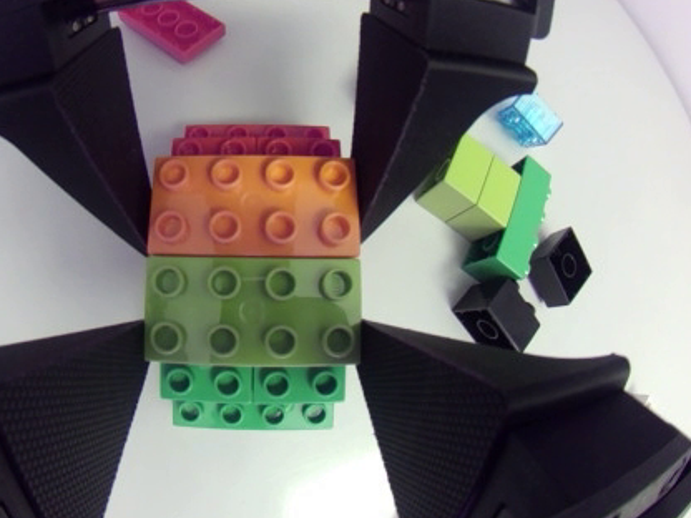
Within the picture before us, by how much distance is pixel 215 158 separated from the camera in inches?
4.64

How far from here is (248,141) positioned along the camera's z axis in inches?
5.56

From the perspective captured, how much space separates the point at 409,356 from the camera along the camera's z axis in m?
0.09

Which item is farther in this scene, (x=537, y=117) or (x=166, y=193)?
(x=537, y=117)

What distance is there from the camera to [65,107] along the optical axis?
57 millimetres

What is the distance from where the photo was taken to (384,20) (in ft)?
0.28

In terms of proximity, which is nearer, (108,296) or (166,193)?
(166,193)

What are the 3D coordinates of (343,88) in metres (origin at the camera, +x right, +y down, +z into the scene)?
(0.002, -0.092, 0.192)

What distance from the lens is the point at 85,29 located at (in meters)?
0.06

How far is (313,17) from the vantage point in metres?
0.20

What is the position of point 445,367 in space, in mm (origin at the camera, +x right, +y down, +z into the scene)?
(20, 21, 71)

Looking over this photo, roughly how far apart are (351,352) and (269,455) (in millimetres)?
75

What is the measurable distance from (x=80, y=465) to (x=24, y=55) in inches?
3.43

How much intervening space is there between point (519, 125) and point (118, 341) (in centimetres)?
22.6

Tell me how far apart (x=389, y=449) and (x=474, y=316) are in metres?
0.10

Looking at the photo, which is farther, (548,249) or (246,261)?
(548,249)

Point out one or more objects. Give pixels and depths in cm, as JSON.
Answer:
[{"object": "black cubes", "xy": [495, 312], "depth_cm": 15.7}]

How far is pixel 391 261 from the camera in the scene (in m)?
0.18
